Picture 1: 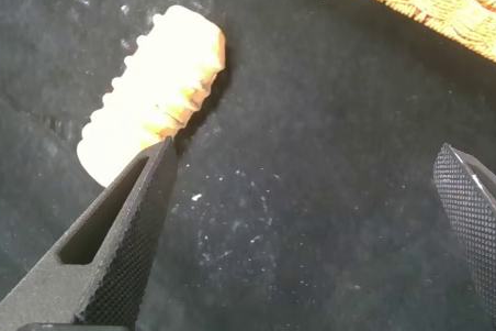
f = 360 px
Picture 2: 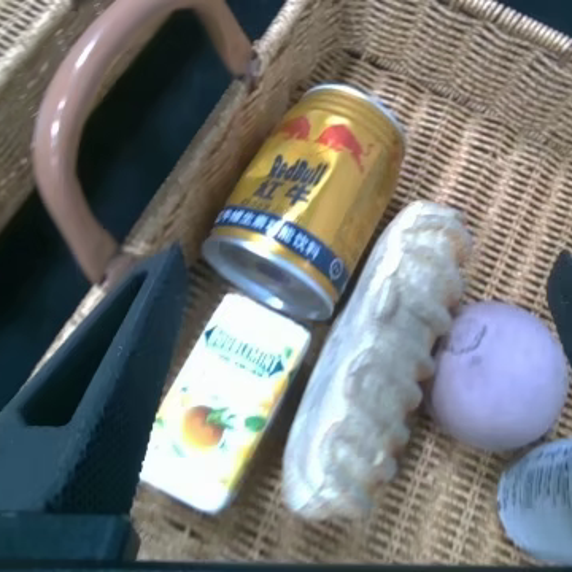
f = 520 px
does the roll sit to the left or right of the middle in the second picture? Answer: right
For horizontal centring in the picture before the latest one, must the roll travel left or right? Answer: right
